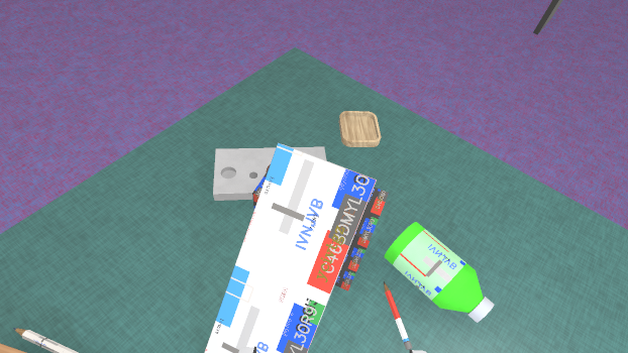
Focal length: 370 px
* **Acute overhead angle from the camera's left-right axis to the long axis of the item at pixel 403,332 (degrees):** 75
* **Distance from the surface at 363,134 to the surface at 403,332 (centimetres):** 33.1
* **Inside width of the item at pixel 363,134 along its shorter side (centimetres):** 5.7
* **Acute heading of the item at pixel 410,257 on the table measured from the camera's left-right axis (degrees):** 47
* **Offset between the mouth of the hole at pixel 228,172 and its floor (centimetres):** 0.8
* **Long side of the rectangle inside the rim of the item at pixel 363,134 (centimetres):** 6.6
